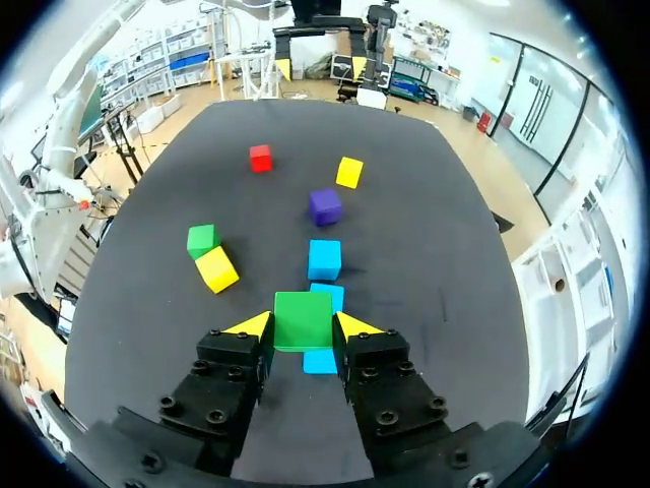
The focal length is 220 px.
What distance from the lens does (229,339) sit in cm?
7.2

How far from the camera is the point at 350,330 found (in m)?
0.08

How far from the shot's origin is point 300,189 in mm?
297

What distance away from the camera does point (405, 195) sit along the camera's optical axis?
30.5cm

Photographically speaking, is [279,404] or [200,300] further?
[200,300]

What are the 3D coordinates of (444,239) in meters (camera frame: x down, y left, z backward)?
(0.004, -0.189, -0.262)

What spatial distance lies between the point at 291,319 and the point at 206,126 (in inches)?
19.15

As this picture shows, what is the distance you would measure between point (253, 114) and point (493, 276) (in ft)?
1.90

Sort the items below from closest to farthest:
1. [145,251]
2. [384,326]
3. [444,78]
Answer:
1. [384,326]
2. [145,251]
3. [444,78]

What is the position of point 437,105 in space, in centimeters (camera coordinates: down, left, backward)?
(-255.2, -245.4, -305.5)

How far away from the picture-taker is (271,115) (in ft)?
1.44

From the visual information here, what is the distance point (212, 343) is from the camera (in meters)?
0.07

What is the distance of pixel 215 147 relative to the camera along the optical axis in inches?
13.96

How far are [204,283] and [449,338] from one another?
0.916 ft

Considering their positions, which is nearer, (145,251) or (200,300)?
(200,300)

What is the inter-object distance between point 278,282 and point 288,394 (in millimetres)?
115

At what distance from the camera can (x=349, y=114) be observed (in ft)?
1.51

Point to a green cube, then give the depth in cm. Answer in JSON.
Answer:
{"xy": [303, 318], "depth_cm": 10.1}
